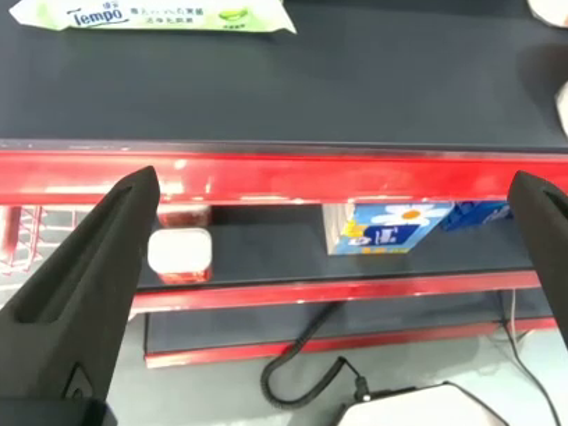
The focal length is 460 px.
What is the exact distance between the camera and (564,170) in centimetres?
36.0

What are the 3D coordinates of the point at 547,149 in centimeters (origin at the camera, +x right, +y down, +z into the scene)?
(21.4, -5.1, 35.8)

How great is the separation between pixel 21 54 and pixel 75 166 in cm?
10.3

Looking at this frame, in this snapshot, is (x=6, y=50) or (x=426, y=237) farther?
(x=426, y=237)

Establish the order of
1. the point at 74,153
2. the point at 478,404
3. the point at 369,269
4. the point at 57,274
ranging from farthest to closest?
the point at 478,404 > the point at 369,269 > the point at 74,153 > the point at 57,274

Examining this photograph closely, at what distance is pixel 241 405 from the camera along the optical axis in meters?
1.12

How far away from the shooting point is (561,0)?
0.39m

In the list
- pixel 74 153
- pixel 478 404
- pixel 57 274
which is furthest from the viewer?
pixel 478 404

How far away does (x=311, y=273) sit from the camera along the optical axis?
741 millimetres

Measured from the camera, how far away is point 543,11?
40.3cm

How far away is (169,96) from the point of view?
33.9cm

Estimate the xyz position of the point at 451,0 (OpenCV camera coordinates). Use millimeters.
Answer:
(156, -197, 411)

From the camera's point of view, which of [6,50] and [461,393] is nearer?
[6,50]

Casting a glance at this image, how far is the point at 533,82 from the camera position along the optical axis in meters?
0.38

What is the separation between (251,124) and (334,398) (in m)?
0.98

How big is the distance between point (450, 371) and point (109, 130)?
3.759 ft

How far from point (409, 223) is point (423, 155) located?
0.967ft

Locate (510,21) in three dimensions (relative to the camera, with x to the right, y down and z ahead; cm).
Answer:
(21.0, -17.8, 40.8)

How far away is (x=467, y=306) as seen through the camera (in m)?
1.17

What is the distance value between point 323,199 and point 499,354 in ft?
3.65

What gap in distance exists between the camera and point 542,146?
35.8 centimetres

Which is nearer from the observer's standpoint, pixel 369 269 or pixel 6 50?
pixel 6 50

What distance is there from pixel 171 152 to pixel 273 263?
1.439ft
